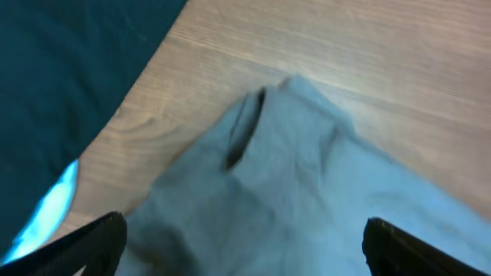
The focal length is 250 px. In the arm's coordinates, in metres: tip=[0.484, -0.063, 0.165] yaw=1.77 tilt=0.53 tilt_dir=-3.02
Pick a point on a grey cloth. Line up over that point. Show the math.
Grey cloth: pixel (259, 205)
Going straight down, the gripper lands at: (238, 180)
Offset right in the picture ≈ 0.023 m
Offset up in the picture ≈ -0.027 m
Picture right, in the arm's axes = (cos(yaw), sin(yaw)) = (cos(1.77), sin(1.77)) = (-0.198, 0.980)
Picture up, in the arm's axes = (-sin(yaw), cos(yaw)) = (-0.980, -0.198)
Move = offset right × picture right + offset up × picture up = 0.023 × (-0.198, 0.980) + (-0.027) × (-0.980, -0.198) = (0.022, 0.028) m
Goal = tip + move = (0.484, -0.063) + (0.022, 0.028) = (0.506, -0.035) m
Length of the move = √(0.022² + 0.028²) = 0.036 m
Lined up before the move (within 0.02 m)? 0.036 ≥ 0.02, so no
